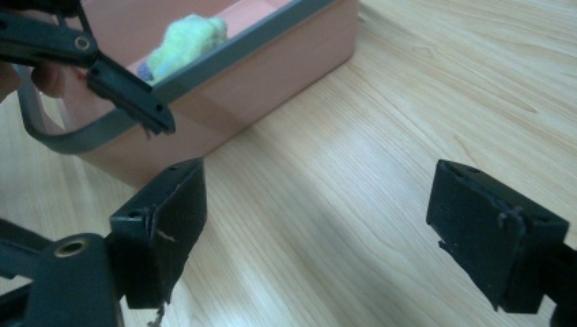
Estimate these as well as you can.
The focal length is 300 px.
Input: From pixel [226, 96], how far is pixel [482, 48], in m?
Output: around 0.23 m
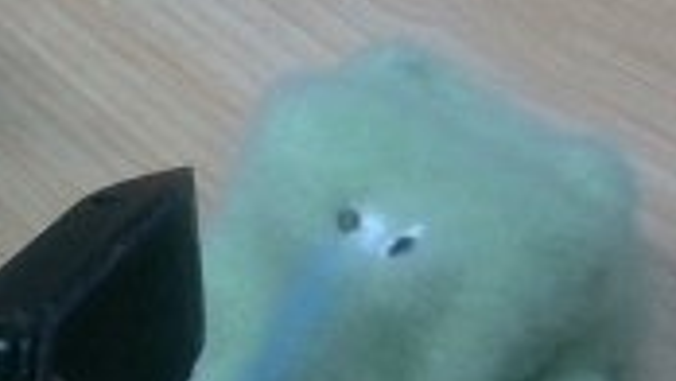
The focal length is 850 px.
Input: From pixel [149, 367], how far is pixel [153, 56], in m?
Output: around 0.14 m
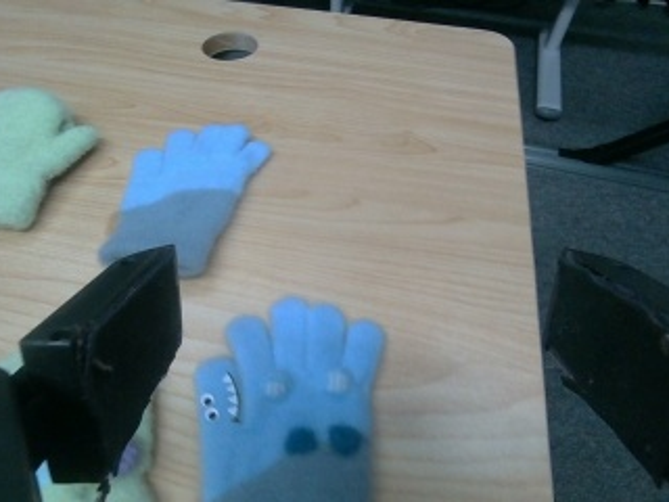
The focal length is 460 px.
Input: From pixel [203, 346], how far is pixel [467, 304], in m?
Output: around 0.14 m
